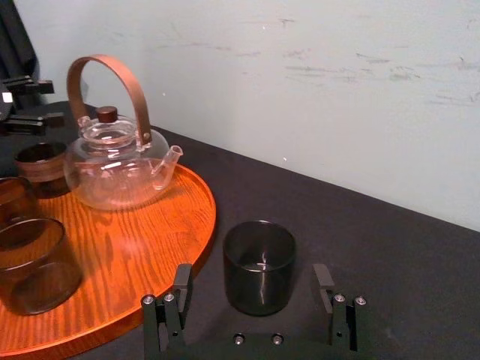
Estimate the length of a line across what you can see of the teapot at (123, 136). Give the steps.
Actual size ≈ 17.4 cm
Endpoints: (121, 208), (126, 67)
Size in the image = √((126 - 121)² + (208 - 67)²) = 141 px
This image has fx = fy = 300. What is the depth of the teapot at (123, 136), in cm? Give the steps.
Depth = focal length × actual size / size in the image = 300 × 17.4 / 141 = 37.0 cm
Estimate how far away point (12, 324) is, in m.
0.257
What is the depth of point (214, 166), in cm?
51.7
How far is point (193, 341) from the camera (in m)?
0.251
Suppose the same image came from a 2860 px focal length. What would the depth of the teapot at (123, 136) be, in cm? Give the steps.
Depth = focal length × actual size / size in the image = 2860 × 17.4 / 141 = 352.9 cm
